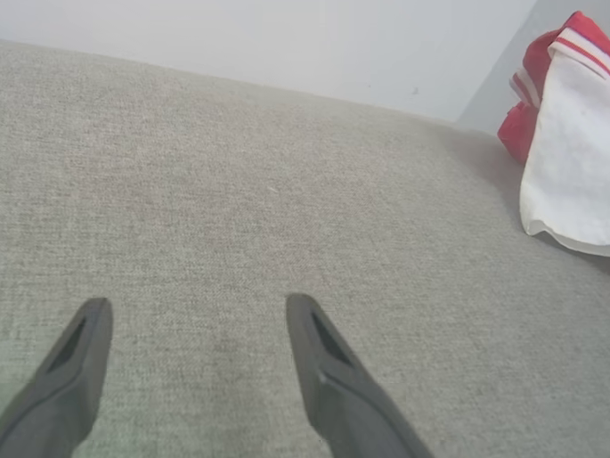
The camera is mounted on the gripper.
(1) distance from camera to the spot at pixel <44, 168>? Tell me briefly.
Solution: Roughly 16.5 cm from the viewpoint.
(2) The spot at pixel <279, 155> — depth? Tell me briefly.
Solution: About 24.2 cm from the camera.
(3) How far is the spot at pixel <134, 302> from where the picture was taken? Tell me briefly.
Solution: Roughly 13.6 cm.
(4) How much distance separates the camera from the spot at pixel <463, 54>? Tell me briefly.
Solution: 66.5 cm.
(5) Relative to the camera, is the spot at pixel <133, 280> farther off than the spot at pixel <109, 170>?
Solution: no
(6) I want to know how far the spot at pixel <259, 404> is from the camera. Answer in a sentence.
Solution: The camera is 13.1 cm from the spot at pixel <259, 404>.
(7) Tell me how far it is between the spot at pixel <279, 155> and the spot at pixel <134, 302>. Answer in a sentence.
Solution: I get 13.1 cm.
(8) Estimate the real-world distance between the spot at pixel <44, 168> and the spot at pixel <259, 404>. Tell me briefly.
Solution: Just about 12.7 cm.
